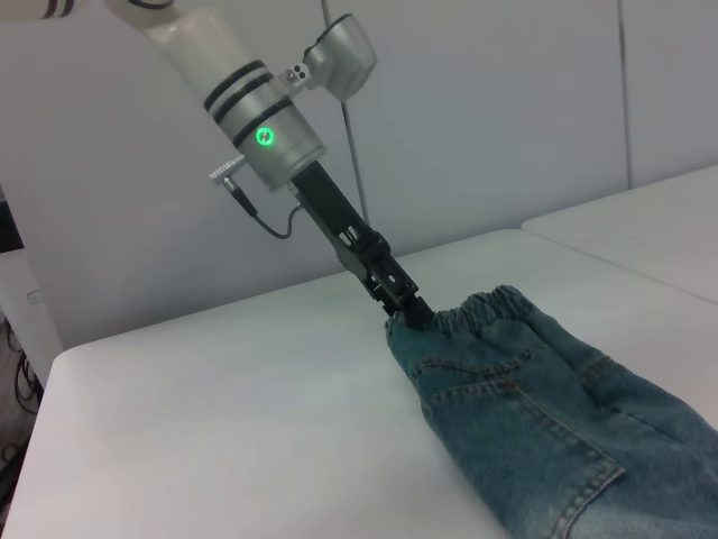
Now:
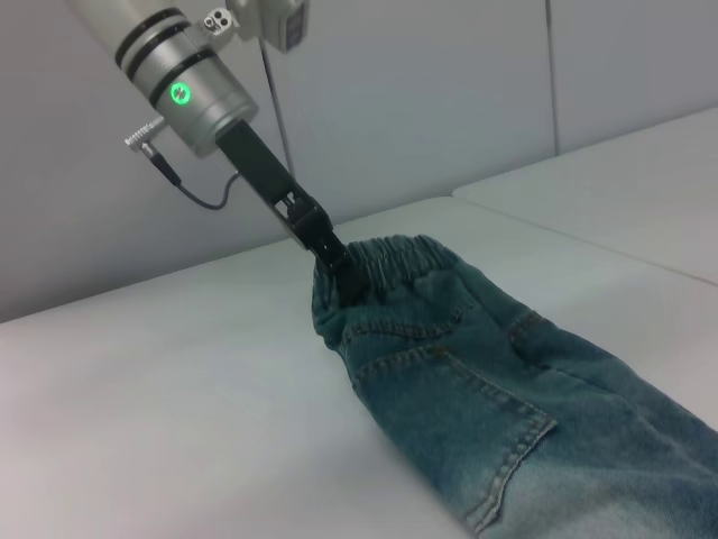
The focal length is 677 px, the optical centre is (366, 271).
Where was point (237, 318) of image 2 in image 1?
[307, 343]
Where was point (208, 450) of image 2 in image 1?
[280, 471]
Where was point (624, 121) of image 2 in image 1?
[699, 154]
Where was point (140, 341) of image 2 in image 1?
[215, 363]
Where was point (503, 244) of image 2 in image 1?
[573, 276]
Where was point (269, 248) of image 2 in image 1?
[338, 276]
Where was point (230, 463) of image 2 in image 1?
[302, 484]
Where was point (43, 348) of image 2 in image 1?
[124, 367]
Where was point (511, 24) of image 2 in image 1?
[581, 58]
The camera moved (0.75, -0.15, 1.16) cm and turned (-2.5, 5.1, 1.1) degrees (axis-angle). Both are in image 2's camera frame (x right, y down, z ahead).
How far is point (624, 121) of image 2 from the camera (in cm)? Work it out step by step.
Match in image 1: (699, 154)
Lens distortion: small
Without the rotation = (699, 154) rotated by (2.5, -5.1, -1.1) degrees = (627, 123)
Disparity in x = 627 - 624 = 3 px, too small to triangulate
Depth by eye ≈ 95.3 cm
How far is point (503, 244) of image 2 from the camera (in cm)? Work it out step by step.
Match in image 1: (573, 276)
Lens distortion: small
Without the rotation = (573, 276) rotated by (2.5, -5.1, -1.1) degrees = (509, 243)
Disparity in x = 509 - 503 = 6 px, too small to triangulate
Depth by eye ≈ 68.0 cm
